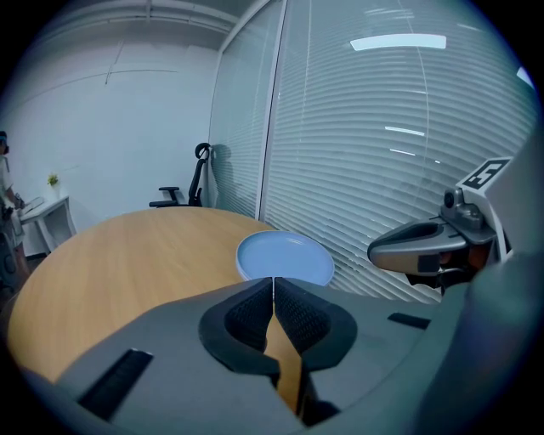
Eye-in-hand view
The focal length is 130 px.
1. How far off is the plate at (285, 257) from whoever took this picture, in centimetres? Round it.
Roughly 38 centimetres.
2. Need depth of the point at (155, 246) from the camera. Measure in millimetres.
Approximately 331 millimetres.
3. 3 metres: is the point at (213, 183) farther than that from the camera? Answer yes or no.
No
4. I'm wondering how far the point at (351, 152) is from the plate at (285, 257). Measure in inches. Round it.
15 inches
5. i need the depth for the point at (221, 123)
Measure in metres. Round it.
It's about 0.98 metres away.
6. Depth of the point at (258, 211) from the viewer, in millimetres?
Roughly 665 millimetres from the viewpoint.
